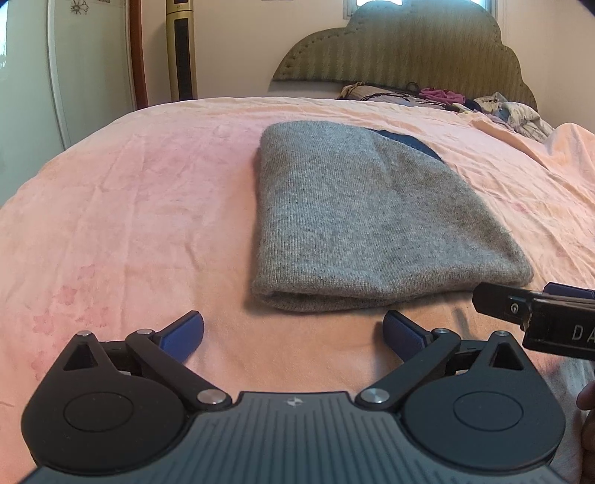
Point (209, 217) is how far from the camera?
Answer: 217 millimetres
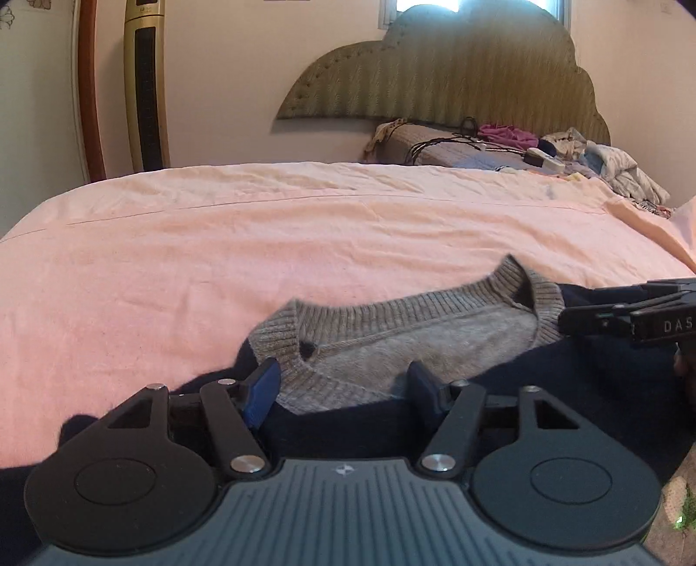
Point (245, 517) is how far from the camera?
Answer: 45 millimetres
